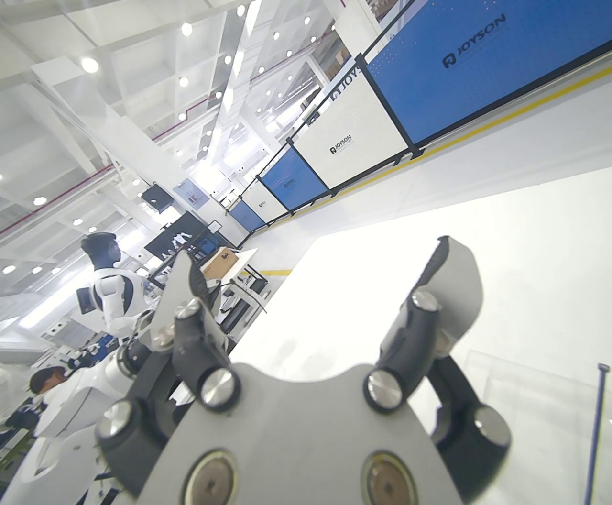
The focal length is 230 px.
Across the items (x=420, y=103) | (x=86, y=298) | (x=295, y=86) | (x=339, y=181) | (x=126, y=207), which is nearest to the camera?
(x=86, y=298)

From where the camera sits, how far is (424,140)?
2163mm

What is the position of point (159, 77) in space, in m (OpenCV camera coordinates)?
(-3.227, -3.565, 4.568)

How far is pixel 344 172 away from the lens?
2927 millimetres

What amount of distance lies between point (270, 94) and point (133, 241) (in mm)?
5179

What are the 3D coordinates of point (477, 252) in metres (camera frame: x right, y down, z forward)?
(0.260, 0.015, 0.331)

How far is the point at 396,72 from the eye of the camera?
187.0cm

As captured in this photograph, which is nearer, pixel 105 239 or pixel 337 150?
pixel 105 239

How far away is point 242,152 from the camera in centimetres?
588.8

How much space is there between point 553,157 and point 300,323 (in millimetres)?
1604

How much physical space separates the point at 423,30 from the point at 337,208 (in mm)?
1704

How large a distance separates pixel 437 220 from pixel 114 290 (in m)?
1.849

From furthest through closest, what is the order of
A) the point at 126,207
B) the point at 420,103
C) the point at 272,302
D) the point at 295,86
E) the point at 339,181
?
the point at 295,86, the point at 126,207, the point at 339,181, the point at 420,103, the point at 272,302

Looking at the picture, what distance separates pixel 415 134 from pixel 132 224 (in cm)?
595.5

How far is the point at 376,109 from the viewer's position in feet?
7.095

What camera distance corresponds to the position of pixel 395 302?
376mm

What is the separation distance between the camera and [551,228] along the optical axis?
0.281 meters

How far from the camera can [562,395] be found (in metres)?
0.183

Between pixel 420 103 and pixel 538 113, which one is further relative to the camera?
pixel 420 103

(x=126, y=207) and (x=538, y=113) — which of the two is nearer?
(x=538, y=113)

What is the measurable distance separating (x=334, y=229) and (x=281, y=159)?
157.6 centimetres

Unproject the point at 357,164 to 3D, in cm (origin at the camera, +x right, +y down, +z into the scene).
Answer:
(62.8, -99.5, 273.8)

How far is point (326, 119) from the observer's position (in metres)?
2.498
